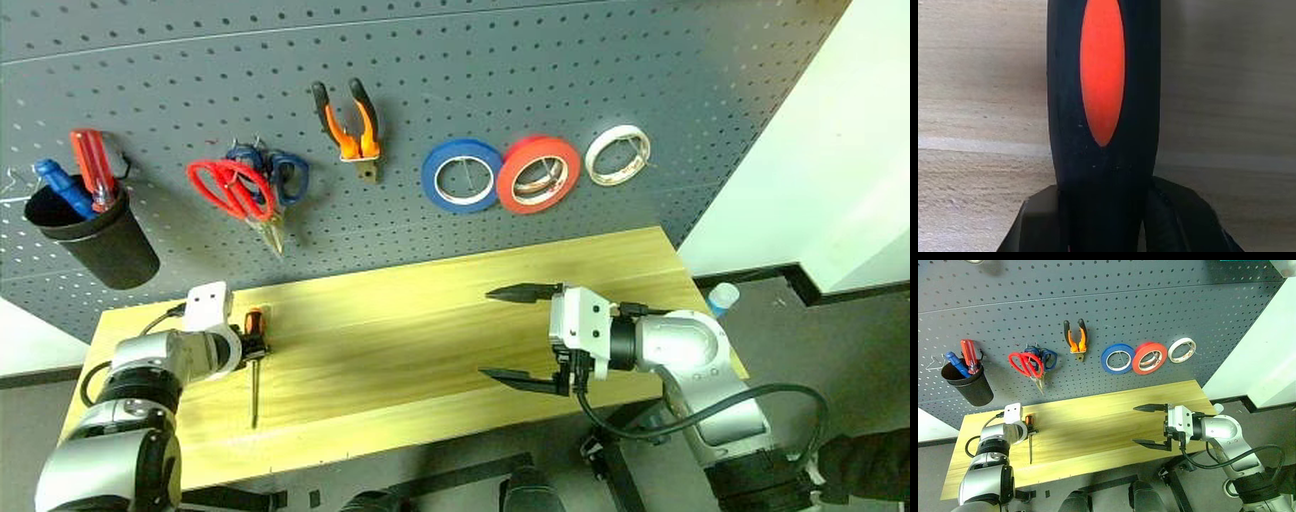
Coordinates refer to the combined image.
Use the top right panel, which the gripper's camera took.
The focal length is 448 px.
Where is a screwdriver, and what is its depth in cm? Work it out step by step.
Location: (1104, 109)
Opposite edges: (1055, 170), (1152, 170)
Apparent size = 1152 - 1055 = 97 px
Physical size ~ 2.0 cm
Distance from the camera = focal length * physical size / apparent size = 448 * 2.0 / 97 = 9.2 cm
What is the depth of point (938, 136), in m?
0.115
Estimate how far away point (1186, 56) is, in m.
0.113
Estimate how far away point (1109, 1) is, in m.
0.088
